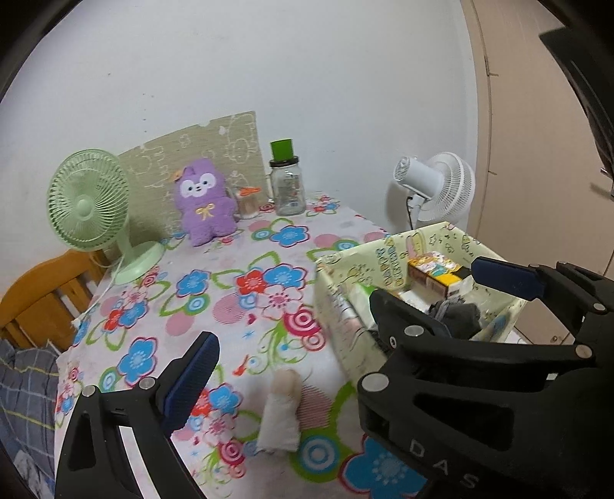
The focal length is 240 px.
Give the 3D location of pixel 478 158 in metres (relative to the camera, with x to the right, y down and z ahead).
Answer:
(0.860, -0.561, 0.883)

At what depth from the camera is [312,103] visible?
0.579m

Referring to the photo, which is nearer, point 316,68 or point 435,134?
point 316,68

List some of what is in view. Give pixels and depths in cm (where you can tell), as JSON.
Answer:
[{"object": "flowered tablecloth", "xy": [269, 246], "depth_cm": 47.9}, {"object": "green desk fan", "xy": [88, 204]}, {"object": "purple plush toy", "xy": [203, 204], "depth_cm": 50.3}, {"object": "glass jar", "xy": [288, 188]}]

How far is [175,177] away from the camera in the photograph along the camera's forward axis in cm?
51.0

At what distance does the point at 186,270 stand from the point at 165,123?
1.341 ft

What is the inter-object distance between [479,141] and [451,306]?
1.163m

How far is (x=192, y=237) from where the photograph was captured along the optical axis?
1.696 feet

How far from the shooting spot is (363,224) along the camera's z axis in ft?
1.678

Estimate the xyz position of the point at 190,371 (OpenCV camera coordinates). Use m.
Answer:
(-0.048, 0.041, 0.080)

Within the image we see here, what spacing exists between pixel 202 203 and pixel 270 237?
189mm

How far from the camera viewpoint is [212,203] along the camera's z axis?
510 mm

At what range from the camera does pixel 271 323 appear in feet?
1.020

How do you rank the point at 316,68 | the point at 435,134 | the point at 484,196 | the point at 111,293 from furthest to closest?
the point at 484,196 > the point at 435,134 > the point at 316,68 > the point at 111,293

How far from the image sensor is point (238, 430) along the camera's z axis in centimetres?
19.3

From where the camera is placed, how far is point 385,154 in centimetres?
76.2

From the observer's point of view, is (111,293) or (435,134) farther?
(435,134)

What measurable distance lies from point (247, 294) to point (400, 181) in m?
0.603
